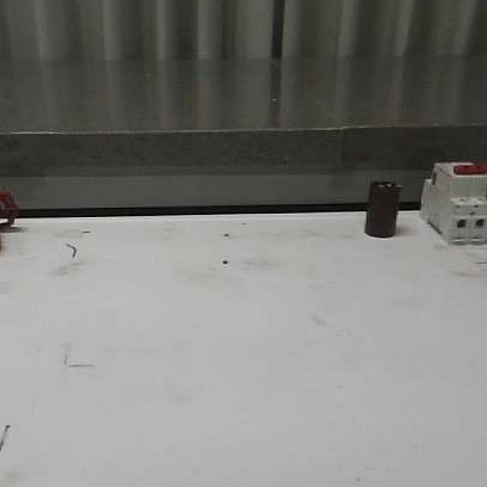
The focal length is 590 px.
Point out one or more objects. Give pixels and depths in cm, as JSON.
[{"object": "black cylindrical capacitor", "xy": [383, 198], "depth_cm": 57.6}]
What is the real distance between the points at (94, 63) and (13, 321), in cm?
96.6
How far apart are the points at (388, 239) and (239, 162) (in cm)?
17.3
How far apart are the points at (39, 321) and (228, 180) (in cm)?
29.0
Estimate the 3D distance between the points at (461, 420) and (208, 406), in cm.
15.1
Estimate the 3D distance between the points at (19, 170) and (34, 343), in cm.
26.7
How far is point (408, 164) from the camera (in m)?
0.637
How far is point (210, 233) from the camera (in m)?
0.620
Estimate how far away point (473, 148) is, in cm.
62.6
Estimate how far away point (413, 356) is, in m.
0.410
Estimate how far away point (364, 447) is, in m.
0.330
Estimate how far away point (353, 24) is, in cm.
119.4
